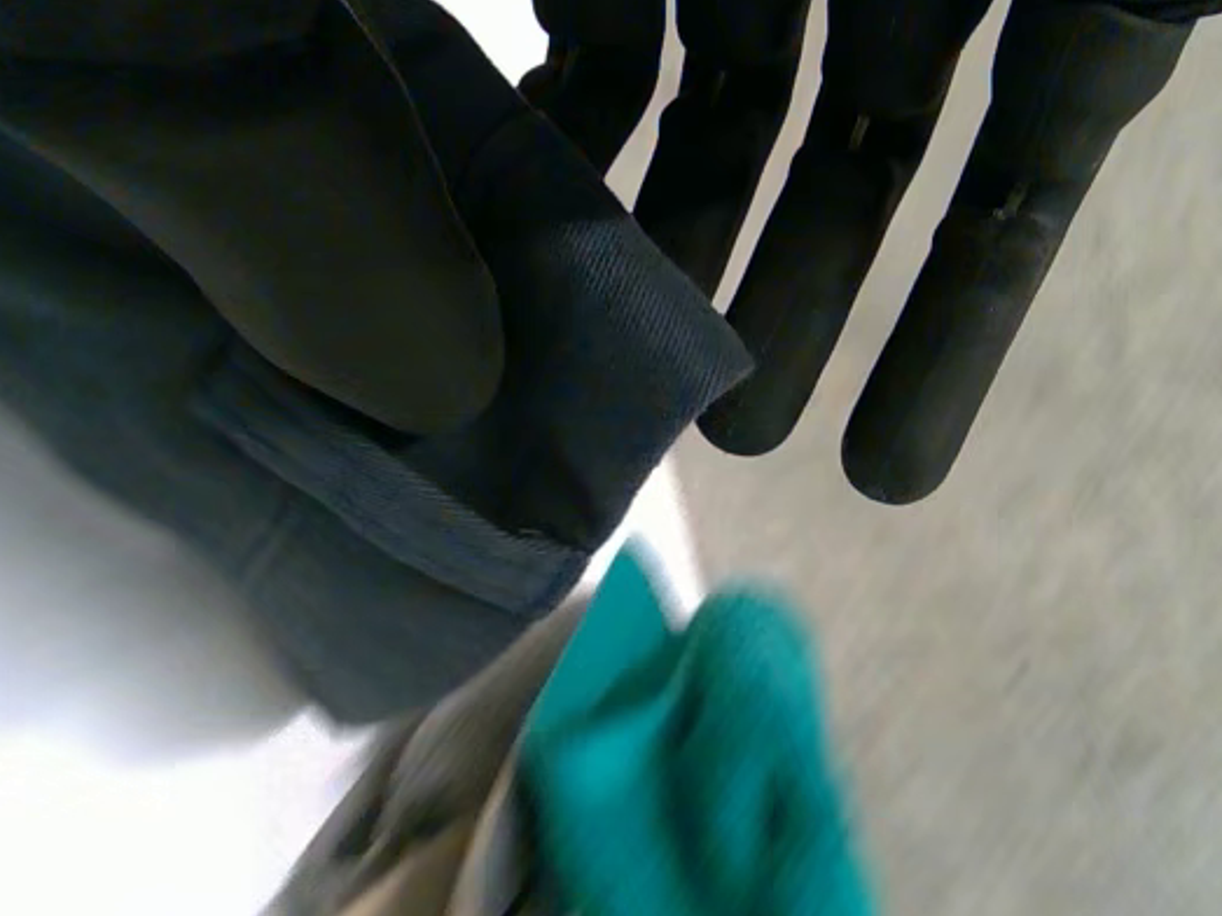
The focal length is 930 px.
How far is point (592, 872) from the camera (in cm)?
22.5
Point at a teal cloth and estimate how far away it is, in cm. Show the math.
Pixel: (695, 837)
Endpoints: (541, 847), (832, 777)
Apparent size = √((832 - 541)² + (847 - 777)²) = 299 px
True size ≈ 7.6 cm
Depth = focal length · true size / apparent size = 930 · 7.6 / 299 = 23.6 cm
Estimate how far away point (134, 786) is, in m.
0.23
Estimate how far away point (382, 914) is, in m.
0.24
